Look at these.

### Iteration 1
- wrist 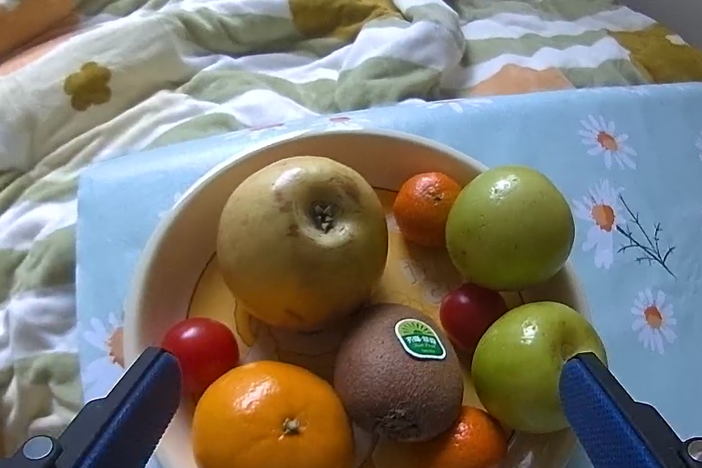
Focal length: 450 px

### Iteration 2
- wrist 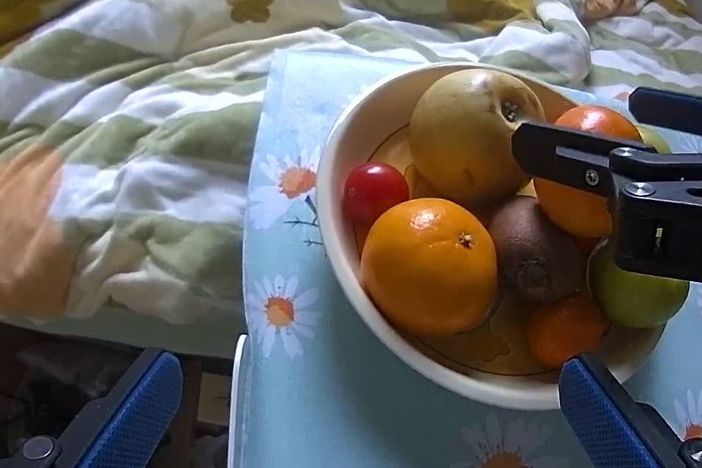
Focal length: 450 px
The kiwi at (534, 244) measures 3.5 centimetres across.
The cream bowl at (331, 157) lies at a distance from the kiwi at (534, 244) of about 10.0 centimetres.
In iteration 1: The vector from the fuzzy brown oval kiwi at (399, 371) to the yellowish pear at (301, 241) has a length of 5.6 centimetres.
